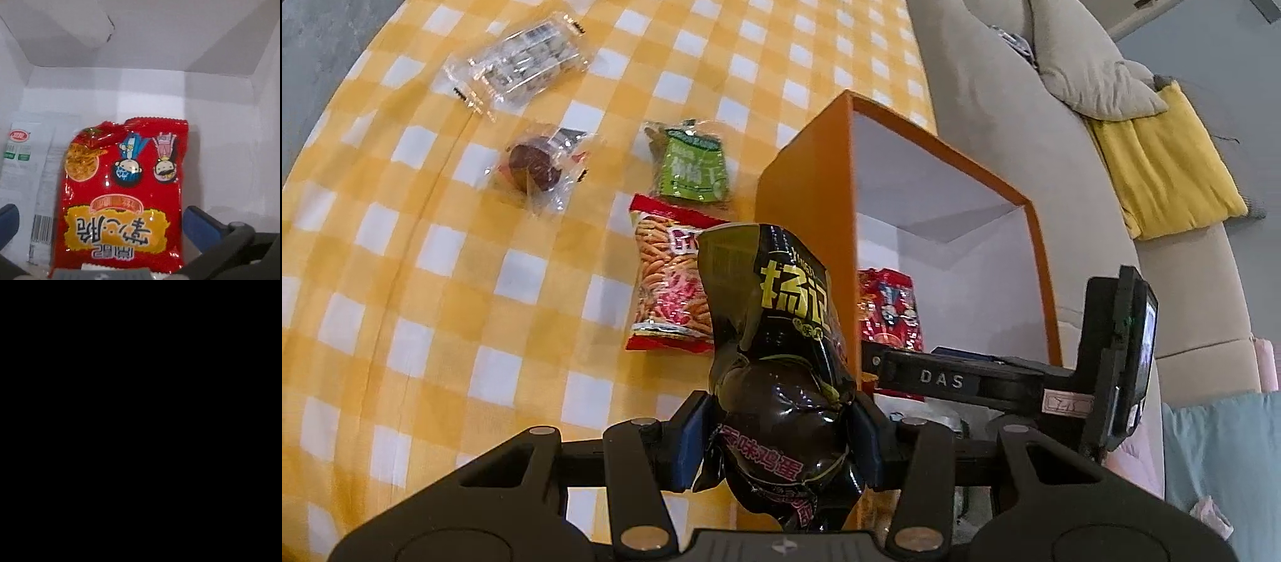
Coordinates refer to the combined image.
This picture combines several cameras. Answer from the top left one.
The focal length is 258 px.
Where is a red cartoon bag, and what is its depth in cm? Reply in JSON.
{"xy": [123, 187], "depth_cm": 15.3}
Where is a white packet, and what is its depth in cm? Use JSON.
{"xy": [31, 170], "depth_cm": 19.5}
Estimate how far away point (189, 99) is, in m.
0.193
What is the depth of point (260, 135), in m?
0.172
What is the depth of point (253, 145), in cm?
17.1
